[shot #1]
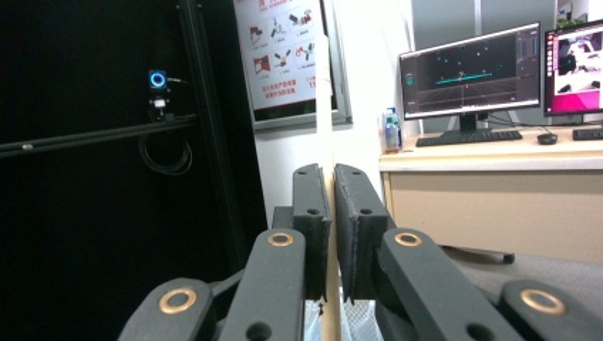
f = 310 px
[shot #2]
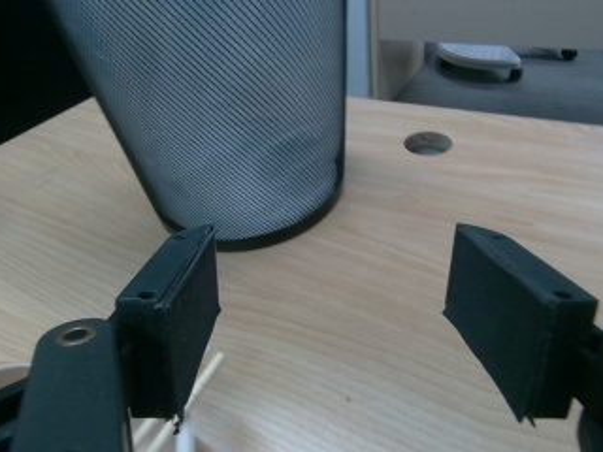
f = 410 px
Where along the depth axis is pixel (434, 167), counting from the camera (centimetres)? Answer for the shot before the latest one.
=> 128 cm
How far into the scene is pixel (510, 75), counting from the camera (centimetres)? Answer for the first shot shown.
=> 138 cm
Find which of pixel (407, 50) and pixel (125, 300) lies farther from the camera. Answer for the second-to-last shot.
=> pixel (407, 50)
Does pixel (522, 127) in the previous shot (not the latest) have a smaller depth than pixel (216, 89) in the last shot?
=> no
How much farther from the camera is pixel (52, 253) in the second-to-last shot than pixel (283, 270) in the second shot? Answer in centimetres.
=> 80 cm
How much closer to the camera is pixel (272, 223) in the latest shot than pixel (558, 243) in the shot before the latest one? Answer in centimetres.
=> 79 cm
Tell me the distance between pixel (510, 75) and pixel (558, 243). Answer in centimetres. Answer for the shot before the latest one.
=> 75 cm
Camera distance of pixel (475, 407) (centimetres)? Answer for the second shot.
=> 23 cm
